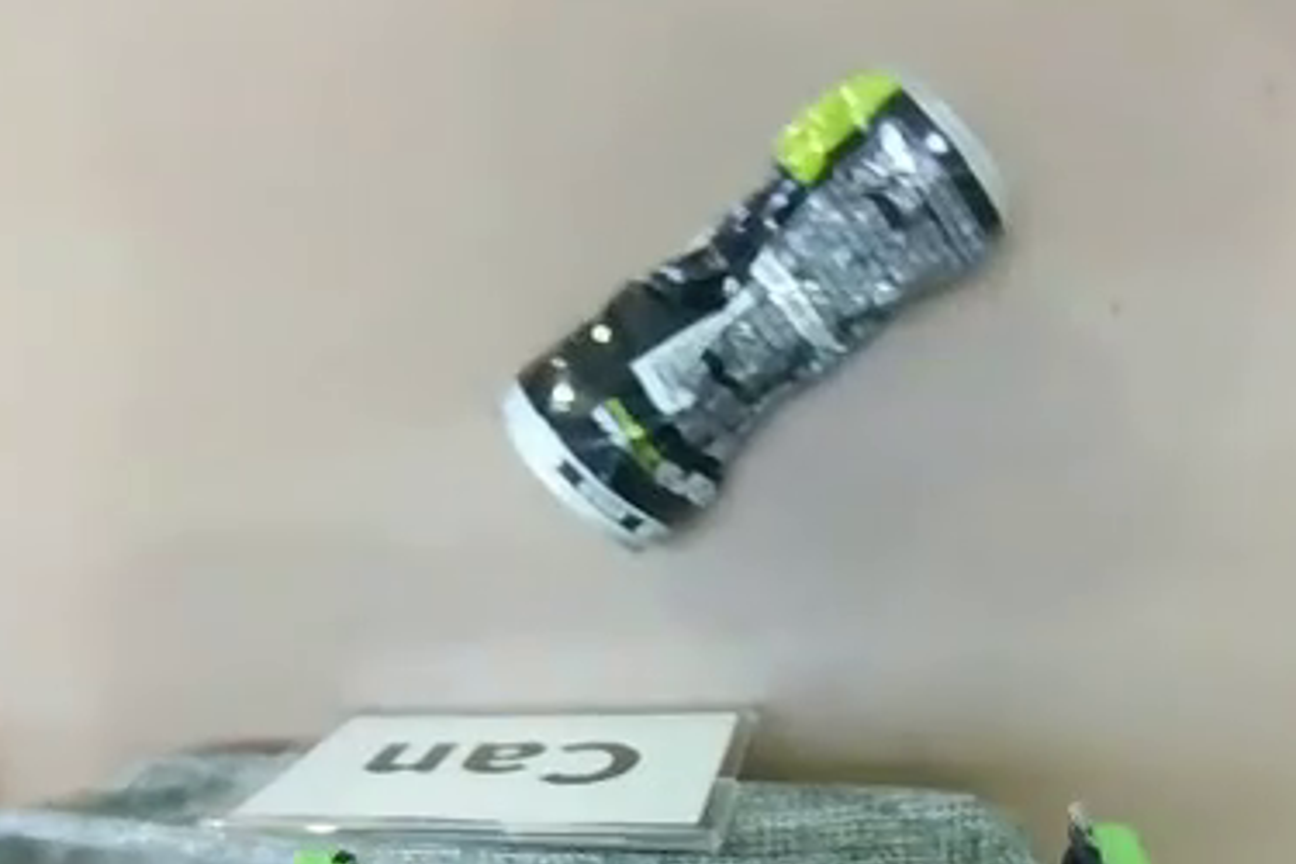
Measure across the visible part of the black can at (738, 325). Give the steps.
Real size: about 13.1 cm
Opposite edges: (553, 495), (962, 122)
Size in the image = sqrt((962 - 553)^2 + (495 - 122)^2) = 554 px
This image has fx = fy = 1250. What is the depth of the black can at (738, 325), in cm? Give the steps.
Distance from the camera = focal length * real size / size in the image = 1250 * 13.1 / 554 = 29.6 cm
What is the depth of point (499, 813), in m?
0.268
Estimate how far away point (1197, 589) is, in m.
0.315
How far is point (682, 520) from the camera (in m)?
0.317
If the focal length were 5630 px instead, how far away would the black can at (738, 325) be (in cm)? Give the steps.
Distance from the camera = focal length * real size / size in the image = 5630 * 13.1 / 554 = 133.1 cm
